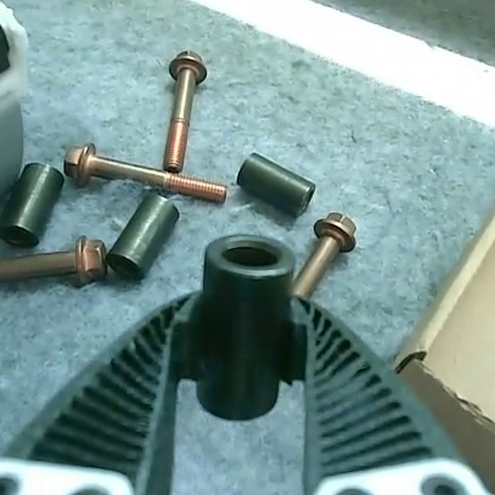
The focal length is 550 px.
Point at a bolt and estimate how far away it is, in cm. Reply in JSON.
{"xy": [321, 252], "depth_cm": 24.1}
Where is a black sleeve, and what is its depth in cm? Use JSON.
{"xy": [246, 325], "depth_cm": 10.7}
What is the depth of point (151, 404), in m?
0.09
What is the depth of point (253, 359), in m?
0.11
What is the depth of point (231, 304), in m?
0.11
